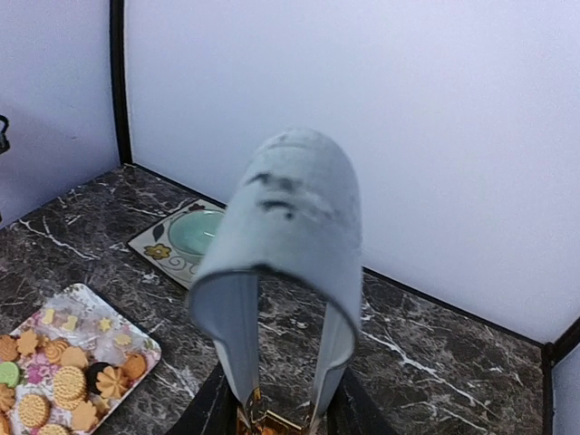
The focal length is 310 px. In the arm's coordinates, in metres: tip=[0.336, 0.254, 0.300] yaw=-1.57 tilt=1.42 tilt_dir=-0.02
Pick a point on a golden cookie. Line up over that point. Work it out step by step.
Golden cookie: pixel (73, 357)
Where the gripper would land: below the image
Offset right in the image ~ -0.244 m
Offset up in the image ~ 0.112 m
Image right, in the arm's axes = (cos(yaw), sin(yaw)) = (cos(-1.57), sin(-1.57)) = (0.001, -1.000)
Image up, in the arm's axes = (-sin(yaw), cos(yaw)) = (1.000, 0.001)
Move = offset right * image right + offset up * image up = -0.244 * (0.001, -1.000) + 0.112 * (1.000, 0.001) = (0.112, 0.244) m
Target = tip + move = (0.336, 0.254) + (0.112, 0.244) = (0.448, 0.498) m
Length of the move = sqrt(0.112**2 + 0.244**2) = 0.268 m
Already lined up (within 0.02 m)? 0.268 >= 0.02, so no
